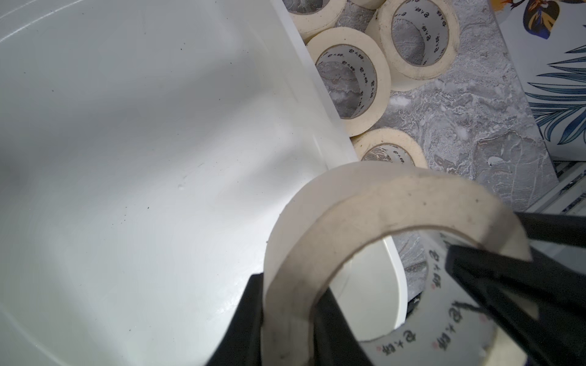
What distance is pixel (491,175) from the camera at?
30.9 centimetres
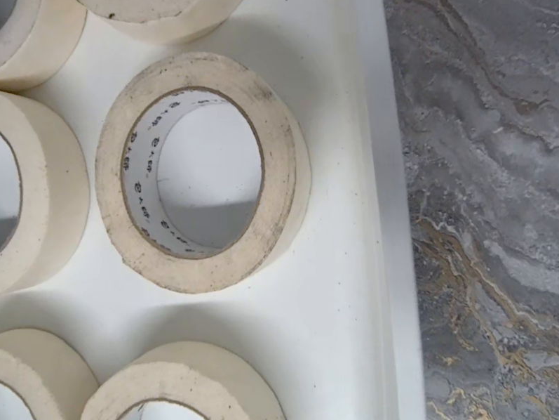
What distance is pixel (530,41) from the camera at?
23.4 centimetres
